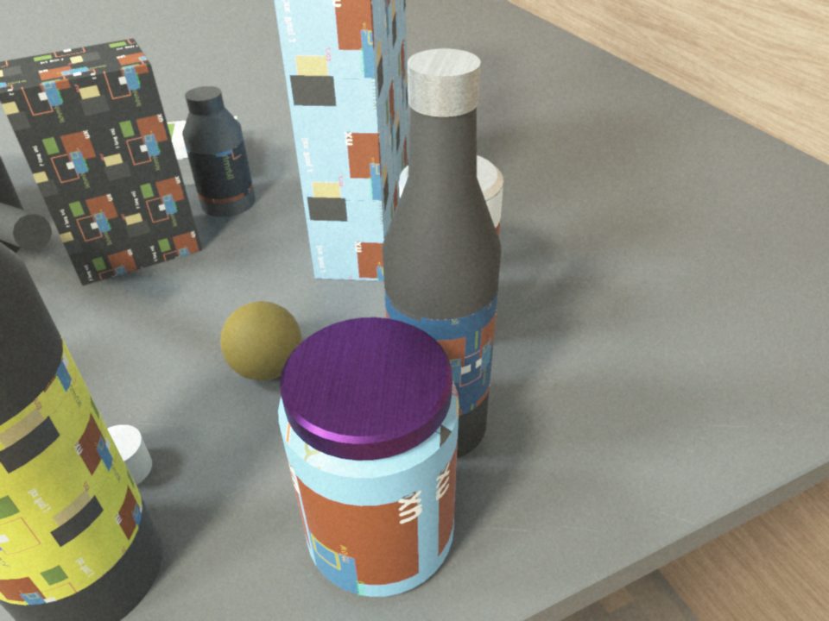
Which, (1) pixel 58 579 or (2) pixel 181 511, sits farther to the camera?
(2) pixel 181 511

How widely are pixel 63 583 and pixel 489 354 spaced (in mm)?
231

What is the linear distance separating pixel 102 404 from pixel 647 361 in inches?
14.59

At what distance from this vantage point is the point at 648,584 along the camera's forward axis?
3.801ft

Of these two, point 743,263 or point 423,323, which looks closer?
point 423,323

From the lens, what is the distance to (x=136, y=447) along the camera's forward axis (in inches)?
15.19

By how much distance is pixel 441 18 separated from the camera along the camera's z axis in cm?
101.9

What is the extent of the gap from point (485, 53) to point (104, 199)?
1.926 feet

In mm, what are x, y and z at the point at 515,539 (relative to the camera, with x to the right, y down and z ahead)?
(55, 125, 364)

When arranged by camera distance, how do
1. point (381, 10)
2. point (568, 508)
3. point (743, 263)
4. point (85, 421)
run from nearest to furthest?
point (85, 421)
point (568, 508)
point (381, 10)
point (743, 263)

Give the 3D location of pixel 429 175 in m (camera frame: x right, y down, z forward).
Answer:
(0.007, -0.059, 0.293)

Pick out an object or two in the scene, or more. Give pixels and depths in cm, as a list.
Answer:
- jar (372,452): 26.3 cm
- box (101,156): 48.6 cm

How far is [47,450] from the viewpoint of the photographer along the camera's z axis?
25.8 cm

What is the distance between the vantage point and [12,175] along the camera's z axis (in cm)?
67.5

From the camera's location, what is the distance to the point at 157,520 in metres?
0.38

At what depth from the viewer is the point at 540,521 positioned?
0.37m

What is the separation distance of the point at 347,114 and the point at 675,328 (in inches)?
11.03

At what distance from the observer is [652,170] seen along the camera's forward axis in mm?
663
